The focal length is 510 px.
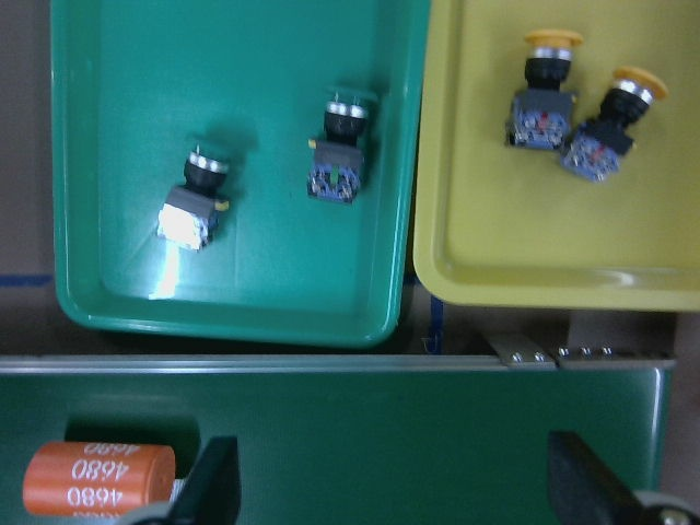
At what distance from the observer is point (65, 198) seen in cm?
35.9

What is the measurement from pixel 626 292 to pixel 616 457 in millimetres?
113

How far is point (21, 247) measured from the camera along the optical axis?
386 mm

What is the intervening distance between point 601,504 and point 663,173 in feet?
1.082

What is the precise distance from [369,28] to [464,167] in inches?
4.63

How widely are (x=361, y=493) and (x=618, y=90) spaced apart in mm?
319

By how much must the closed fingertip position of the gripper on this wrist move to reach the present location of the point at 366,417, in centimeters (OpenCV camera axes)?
(-0.2, 4.5, 17.6)

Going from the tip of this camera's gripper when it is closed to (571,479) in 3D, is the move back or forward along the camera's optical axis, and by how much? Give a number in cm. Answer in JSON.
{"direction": "back", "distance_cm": 3.2}

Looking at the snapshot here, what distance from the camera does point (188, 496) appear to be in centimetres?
11.3

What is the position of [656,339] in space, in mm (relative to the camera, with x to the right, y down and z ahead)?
(238, 60, 396)

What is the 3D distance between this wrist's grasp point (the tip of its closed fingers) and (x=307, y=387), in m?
0.180

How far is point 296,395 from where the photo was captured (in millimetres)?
335

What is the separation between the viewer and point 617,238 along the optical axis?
37.9 centimetres

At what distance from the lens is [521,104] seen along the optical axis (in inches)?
13.26

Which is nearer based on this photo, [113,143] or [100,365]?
[100,365]

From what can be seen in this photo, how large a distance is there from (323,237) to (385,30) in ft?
0.499

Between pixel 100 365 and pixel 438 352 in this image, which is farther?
pixel 438 352

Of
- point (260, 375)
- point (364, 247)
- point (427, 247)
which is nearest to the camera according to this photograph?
point (260, 375)

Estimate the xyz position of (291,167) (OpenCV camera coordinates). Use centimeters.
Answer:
(-4.4, -6.9, 37.1)

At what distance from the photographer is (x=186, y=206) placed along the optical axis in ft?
1.139

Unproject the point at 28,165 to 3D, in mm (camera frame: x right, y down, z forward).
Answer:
(-238, -71, 373)

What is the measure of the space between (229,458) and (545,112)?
296 millimetres

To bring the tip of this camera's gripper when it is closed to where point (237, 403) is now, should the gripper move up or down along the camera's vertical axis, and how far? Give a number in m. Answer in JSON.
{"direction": "down", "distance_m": 0.036}

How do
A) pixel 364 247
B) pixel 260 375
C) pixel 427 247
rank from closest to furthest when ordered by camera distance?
pixel 260 375 < pixel 427 247 < pixel 364 247

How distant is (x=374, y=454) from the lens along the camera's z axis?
1.119 ft

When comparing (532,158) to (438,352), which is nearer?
(532,158)

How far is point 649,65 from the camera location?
13.97 inches
